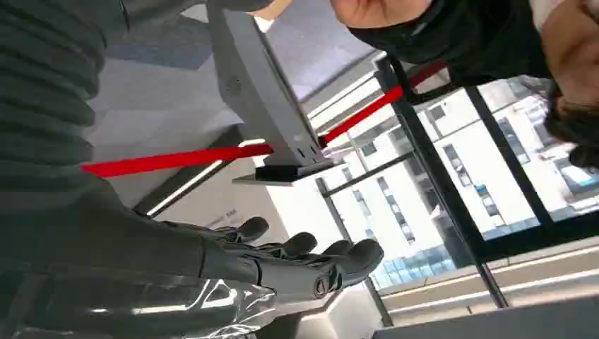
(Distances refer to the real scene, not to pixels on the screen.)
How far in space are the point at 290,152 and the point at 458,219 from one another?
2.417 metres

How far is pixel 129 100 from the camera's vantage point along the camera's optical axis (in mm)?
1935

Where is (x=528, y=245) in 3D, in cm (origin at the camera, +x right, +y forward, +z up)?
(204.1, 270.0, -65.8)

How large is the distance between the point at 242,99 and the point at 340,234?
2809 millimetres

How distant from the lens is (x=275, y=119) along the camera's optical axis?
1.272 meters

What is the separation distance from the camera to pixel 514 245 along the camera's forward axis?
2.758 metres

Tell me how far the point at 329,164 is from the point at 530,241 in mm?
2424

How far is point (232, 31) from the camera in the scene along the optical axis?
1337 mm

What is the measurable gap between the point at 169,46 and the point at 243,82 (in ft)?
2.161

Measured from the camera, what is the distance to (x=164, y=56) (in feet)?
5.652

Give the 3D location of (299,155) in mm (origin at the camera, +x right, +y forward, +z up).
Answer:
(-1, 1242, 65)

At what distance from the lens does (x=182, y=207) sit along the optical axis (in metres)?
3.774

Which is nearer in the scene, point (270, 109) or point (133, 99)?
point (270, 109)

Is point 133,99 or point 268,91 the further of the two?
point 133,99

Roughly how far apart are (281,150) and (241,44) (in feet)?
1.700

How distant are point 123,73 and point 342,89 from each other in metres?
2.164

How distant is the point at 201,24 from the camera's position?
1633 millimetres

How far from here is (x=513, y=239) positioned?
2.763 meters

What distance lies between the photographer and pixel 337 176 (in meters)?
3.990

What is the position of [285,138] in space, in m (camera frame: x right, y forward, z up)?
(-0.061, 1.250, 0.135)
